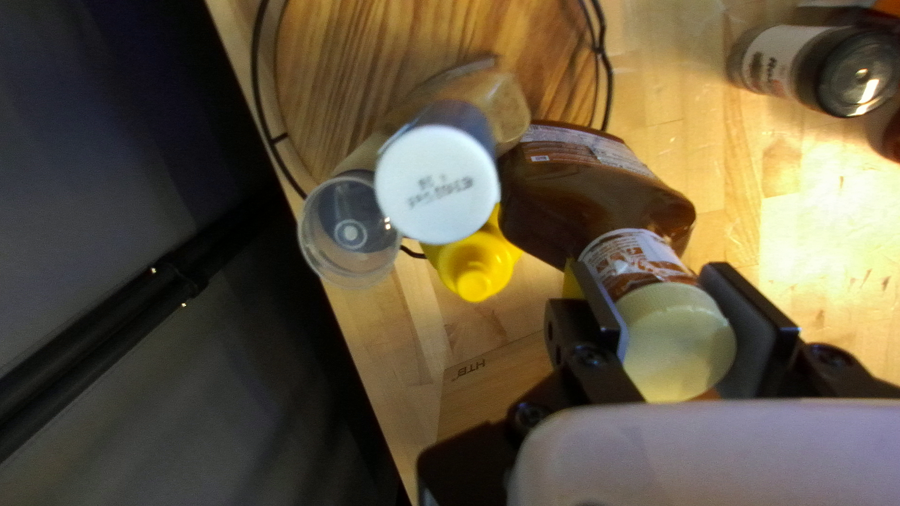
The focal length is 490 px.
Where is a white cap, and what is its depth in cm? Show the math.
Location: (436, 173)
Opposite edges: (376, 196), (496, 172)
Apparent size = sqrt((496 - 376)^2 + (196 - 172)^2) = 122 px
Actual size ≈ 4.1 cm
Distance from the camera = focal length * actual size / apparent size = 490 * 4.1 / 122 = 16.5 cm
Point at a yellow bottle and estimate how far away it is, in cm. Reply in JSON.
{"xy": [473, 262], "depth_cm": 24.3}
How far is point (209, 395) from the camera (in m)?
0.512
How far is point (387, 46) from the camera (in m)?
0.341
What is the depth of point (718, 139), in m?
0.379
